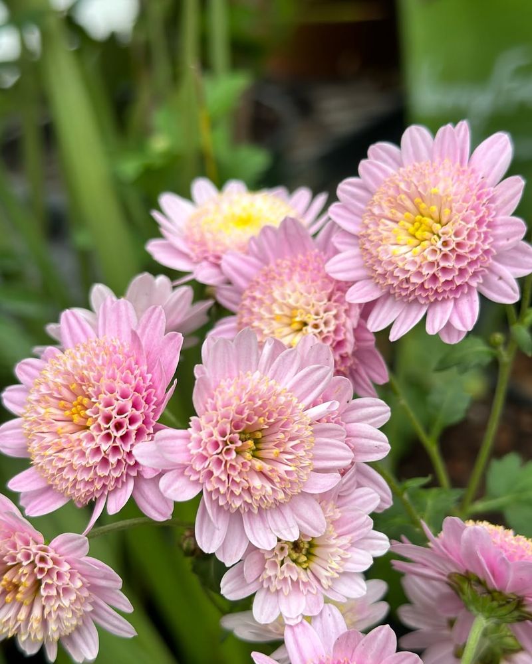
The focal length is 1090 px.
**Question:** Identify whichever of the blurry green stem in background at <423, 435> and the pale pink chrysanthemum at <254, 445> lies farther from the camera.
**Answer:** The blurry green stem in background.

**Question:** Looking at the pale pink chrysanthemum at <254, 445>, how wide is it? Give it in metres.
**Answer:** ~0.048 m.

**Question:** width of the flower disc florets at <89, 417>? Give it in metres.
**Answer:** ~0.035 m.

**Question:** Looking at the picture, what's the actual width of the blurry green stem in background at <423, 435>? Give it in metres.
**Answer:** ~0.003 m.

